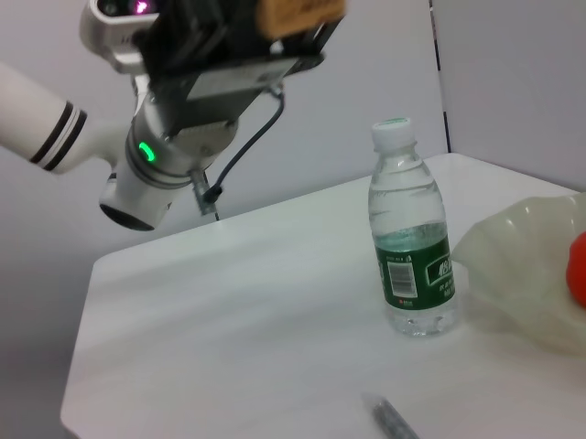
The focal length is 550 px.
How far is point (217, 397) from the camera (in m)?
0.443
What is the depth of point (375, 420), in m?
0.381
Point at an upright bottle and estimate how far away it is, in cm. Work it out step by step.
Pixel: (412, 242)
Edge pixels: (393, 120), (424, 335)
Span in pixels = sqrt((424 - 393)**2 + (335 - 120)**2) = 217 px
True span ~ 17.7 cm
Distance = focal length * true span / span in pixels = 550 * 17.7 / 217 = 44.9 cm
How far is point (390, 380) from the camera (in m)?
0.417
